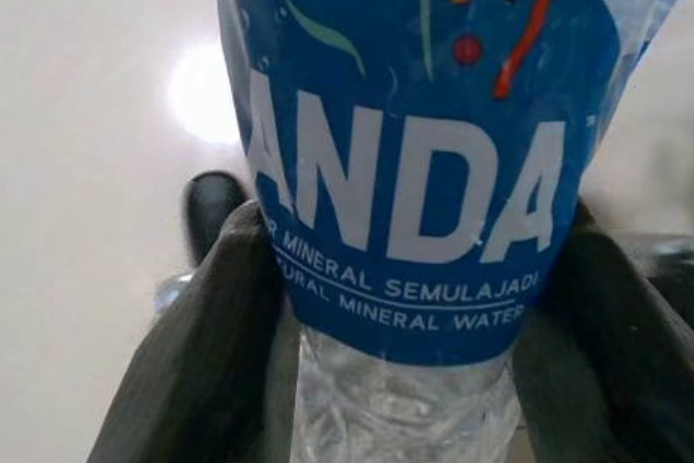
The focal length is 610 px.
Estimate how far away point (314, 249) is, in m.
0.065
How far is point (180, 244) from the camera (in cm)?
62.1
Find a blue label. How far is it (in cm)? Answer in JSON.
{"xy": [394, 150], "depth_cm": 5.7}
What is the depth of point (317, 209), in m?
0.063
